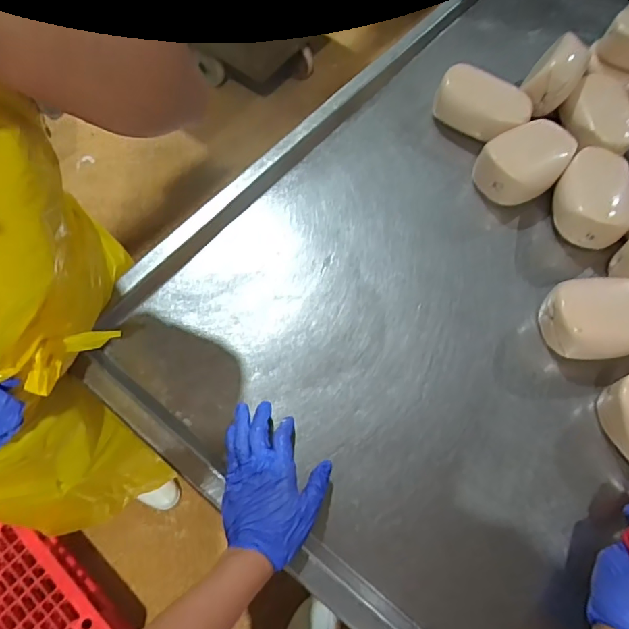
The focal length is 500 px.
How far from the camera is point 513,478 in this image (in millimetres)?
572

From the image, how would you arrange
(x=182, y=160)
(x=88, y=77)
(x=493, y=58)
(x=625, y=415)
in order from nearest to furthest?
1. (x=88, y=77)
2. (x=625, y=415)
3. (x=493, y=58)
4. (x=182, y=160)

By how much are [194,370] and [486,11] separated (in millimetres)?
878

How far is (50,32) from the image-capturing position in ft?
0.967

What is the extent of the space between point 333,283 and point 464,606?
1.322 ft

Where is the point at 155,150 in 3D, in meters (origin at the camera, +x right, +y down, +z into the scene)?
(-0.550, -0.566, 1.721)

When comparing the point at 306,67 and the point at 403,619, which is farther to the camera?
the point at 306,67

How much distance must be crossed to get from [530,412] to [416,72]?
0.594 metres

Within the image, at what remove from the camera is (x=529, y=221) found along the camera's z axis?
72.6 centimetres

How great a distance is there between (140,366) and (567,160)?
0.647 m

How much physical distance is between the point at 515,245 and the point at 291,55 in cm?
128.5

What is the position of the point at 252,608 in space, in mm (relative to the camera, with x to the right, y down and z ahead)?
(-144, 677, 1145)

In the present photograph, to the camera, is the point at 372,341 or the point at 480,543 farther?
the point at 372,341

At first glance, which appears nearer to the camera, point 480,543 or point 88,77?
point 88,77

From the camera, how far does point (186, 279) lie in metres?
0.657

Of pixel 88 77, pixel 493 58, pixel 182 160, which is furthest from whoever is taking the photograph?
pixel 182 160

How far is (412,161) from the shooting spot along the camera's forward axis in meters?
0.779

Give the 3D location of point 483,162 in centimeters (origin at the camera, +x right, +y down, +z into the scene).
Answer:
(24.7, -22.2, 72.6)

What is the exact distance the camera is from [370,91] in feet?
2.674

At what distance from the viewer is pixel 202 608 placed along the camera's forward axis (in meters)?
0.412

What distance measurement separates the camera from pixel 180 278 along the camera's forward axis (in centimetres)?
65.6

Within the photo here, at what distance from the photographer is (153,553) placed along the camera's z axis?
1.207m

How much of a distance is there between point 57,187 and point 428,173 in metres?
0.540
